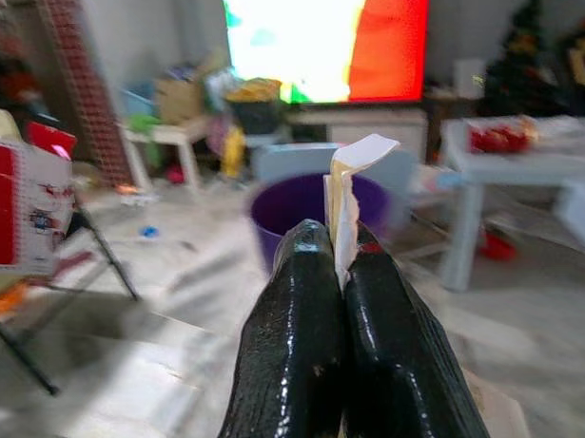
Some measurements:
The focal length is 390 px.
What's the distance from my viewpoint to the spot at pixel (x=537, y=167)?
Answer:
109.0 cm
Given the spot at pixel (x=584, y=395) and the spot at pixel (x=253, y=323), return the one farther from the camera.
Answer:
the spot at pixel (x=584, y=395)
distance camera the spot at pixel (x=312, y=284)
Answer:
6.4 cm
